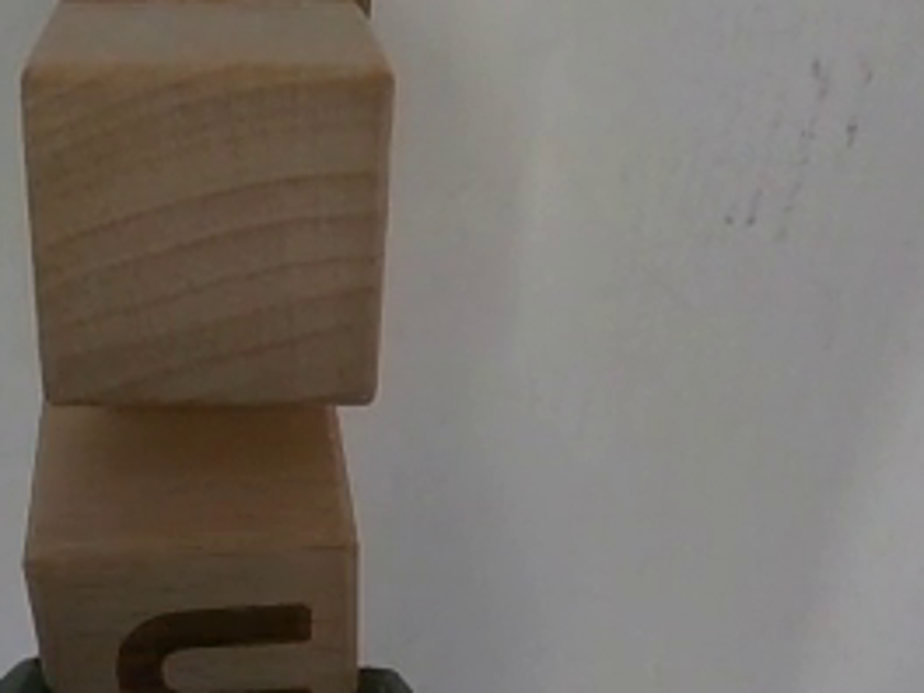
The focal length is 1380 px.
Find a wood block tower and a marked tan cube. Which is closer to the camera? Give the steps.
Wood block tower: pixel (204, 82), depth ≈ 10.8 cm
Marked tan cube: pixel (187, 565), depth ≈ 12.9 cm
Depths: 10.8 < 12.9
Closer to the camera: wood block tower
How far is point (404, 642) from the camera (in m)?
0.247
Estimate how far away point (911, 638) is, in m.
0.249
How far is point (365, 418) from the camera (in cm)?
22.3
